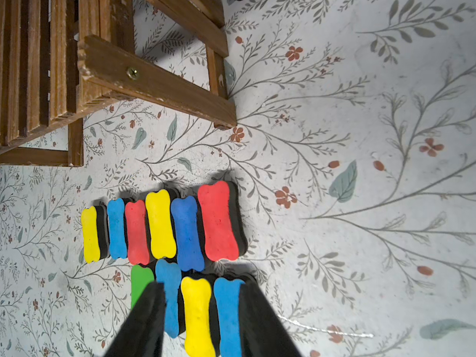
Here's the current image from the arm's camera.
The forward offset of the blue eraser at 190,260 from the gripper's fingertips along the gripper's pointing direction is 12.8 cm.
To reach the blue eraser at 190,260, the hand has to go left.
The gap from the gripper tips to the yellow eraser at 196,289 is around 18.4 cm.
